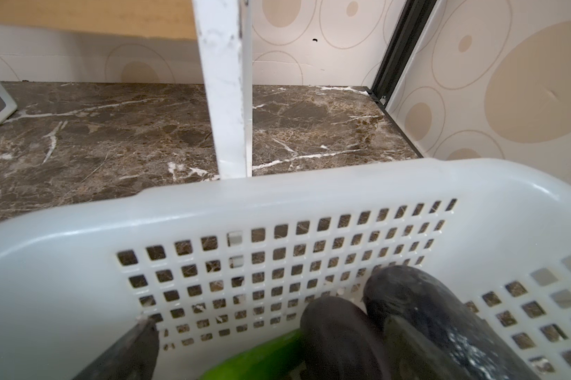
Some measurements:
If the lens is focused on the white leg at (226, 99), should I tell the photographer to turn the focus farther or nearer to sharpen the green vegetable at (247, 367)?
farther
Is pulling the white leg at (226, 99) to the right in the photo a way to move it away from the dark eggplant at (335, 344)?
no
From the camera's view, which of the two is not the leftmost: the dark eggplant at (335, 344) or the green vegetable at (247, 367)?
the dark eggplant
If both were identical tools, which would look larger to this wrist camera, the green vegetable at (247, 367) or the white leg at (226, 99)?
the white leg
